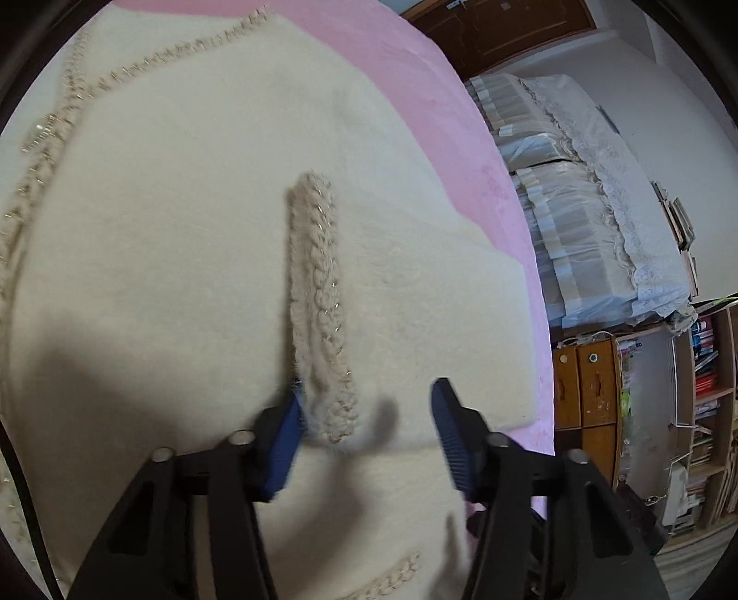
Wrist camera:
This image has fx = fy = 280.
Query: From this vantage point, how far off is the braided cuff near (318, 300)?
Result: approximately 4.9 inches
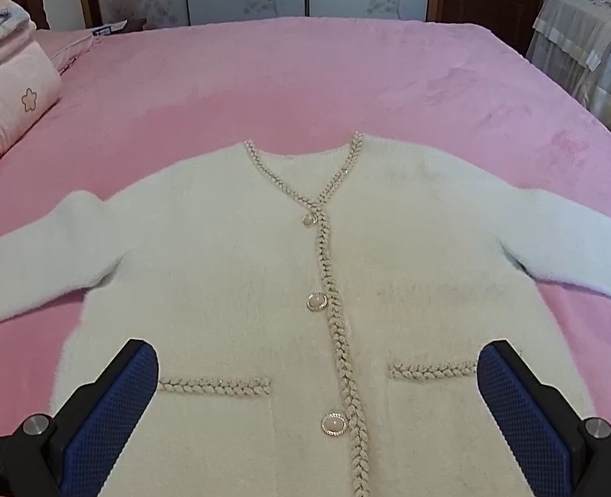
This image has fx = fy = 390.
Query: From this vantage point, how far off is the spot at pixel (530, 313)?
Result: approximately 14.9 inches
